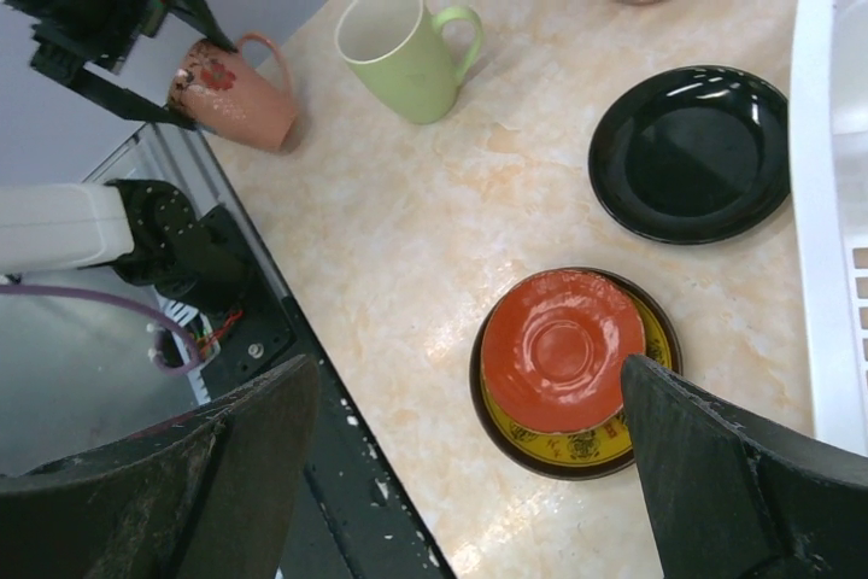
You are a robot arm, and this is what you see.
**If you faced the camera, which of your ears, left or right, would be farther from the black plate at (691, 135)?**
right

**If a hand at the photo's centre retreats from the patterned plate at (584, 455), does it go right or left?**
left

